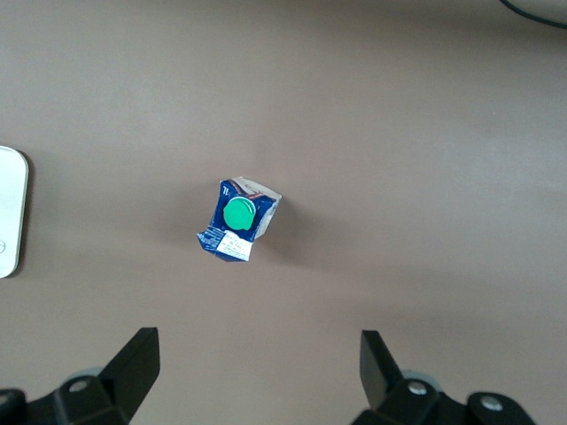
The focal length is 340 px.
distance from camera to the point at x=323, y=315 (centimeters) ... 57
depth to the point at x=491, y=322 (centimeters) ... 56
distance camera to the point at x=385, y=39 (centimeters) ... 52
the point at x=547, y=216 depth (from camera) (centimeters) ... 54
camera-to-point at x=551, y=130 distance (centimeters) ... 52
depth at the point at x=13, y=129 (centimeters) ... 55
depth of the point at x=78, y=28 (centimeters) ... 53
